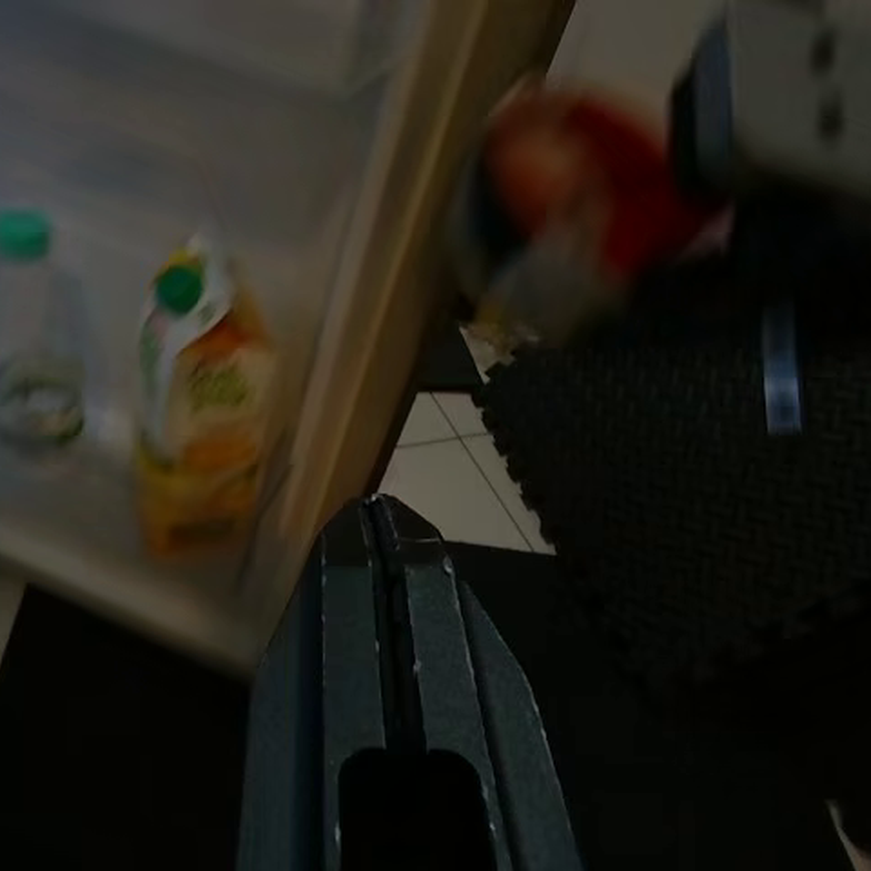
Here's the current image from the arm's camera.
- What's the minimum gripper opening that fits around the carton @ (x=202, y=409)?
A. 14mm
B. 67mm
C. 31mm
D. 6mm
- B.
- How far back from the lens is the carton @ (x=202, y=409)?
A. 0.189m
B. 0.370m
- B.
